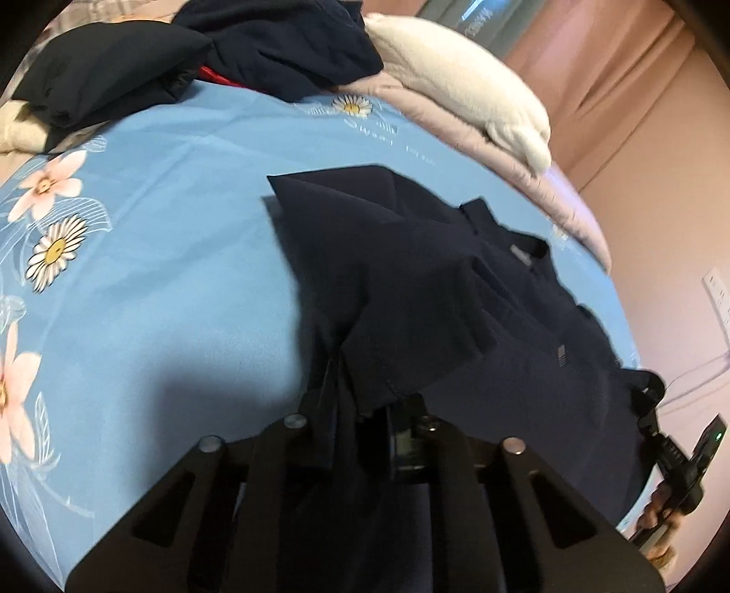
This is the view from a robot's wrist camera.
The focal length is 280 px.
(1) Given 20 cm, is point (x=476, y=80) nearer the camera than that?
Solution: No
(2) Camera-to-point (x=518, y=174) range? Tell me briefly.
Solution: 56.8 cm or so.
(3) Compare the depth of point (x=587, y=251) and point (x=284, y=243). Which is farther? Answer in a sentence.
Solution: It's point (x=587, y=251).
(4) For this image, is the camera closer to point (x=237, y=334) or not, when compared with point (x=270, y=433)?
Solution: No
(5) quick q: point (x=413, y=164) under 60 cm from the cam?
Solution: Yes
